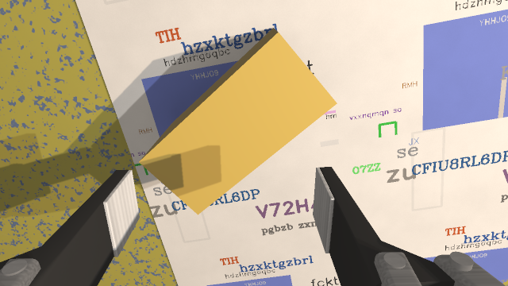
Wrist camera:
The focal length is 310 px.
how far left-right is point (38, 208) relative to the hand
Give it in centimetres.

Left: 19 centimetres.

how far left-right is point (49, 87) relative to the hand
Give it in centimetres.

Left: 15 centimetres.

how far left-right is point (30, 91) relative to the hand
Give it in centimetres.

Left: 17 centimetres.

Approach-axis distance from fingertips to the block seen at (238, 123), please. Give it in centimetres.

6 centimetres.

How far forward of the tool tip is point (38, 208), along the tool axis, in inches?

6 inches.

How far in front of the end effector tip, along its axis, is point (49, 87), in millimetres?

149 millimetres.

